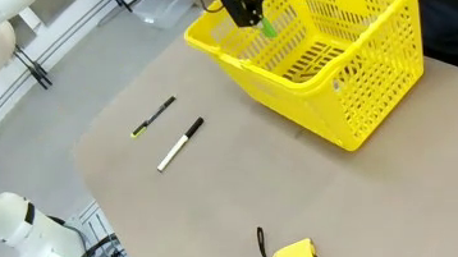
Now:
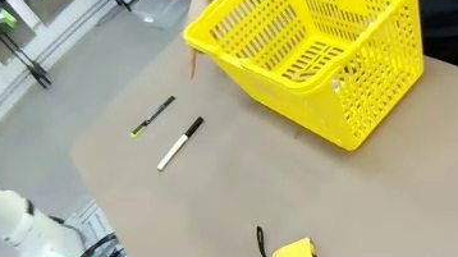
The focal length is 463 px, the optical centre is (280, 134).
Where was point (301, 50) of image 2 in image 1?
[301, 51]
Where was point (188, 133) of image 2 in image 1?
[188, 134]
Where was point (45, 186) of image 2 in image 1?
[45, 186]
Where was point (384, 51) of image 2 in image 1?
[384, 52]
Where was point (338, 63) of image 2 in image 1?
[338, 63]
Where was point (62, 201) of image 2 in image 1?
[62, 201]
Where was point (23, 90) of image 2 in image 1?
[24, 90]
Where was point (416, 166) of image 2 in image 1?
[416, 167]
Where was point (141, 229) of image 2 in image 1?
[142, 230]
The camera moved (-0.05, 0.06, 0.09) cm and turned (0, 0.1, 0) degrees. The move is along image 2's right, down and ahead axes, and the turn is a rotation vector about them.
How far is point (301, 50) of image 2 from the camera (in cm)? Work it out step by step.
Same point in image 1: (301, 51)
Lens distortion: small
Corrected for the turn = (301, 51) rotated by (0, -0.1, 0) degrees = (300, 51)
Parallax in x = 300 - 301 = -1 px, too small to triangulate
Depth by eye: about 90.6 cm
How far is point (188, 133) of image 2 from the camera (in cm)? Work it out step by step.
Same point in image 1: (188, 134)
Lens distortion: small
Corrected for the turn = (188, 134) rotated by (0, -0.1, 0) degrees = (187, 134)
Parallax in x = 187 - 188 = -1 px, too small to triangulate
Depth by eye: about 91.2 cm
